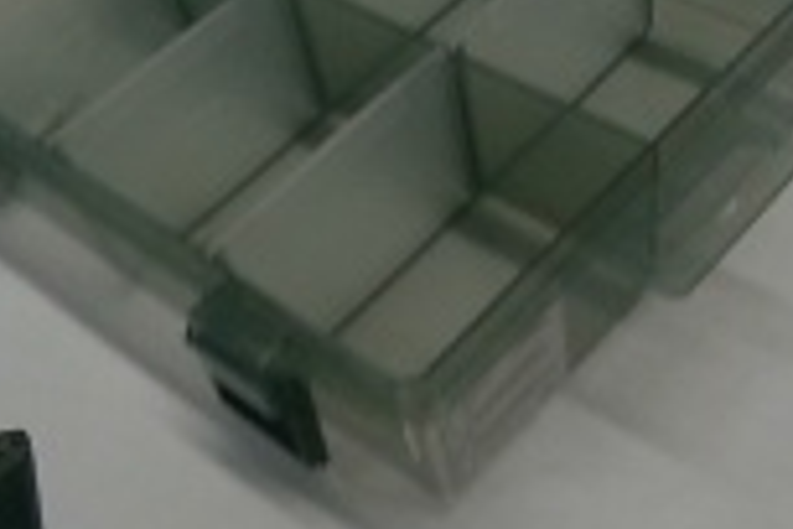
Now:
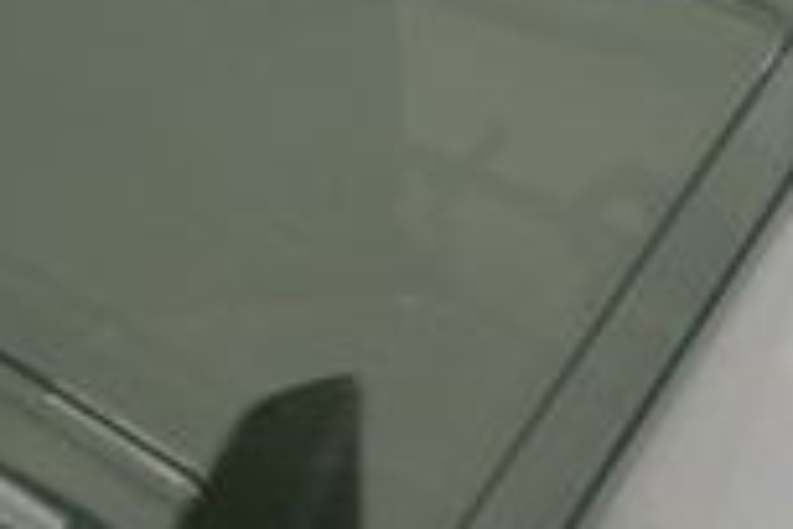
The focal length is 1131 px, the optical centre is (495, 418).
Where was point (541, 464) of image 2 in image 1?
out of view
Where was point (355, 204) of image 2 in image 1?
out of view
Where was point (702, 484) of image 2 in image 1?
out of view
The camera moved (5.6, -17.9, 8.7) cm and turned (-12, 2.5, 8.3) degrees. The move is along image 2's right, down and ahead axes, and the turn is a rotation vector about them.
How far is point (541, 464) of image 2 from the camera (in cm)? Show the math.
Match in image 1: out of view, so can't triangulate
Estimated depth ≈ 15.9 cm
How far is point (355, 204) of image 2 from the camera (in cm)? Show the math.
Match in image 1: out of view, so can't triangulate
Estimated depth ≈ 17.7 cm
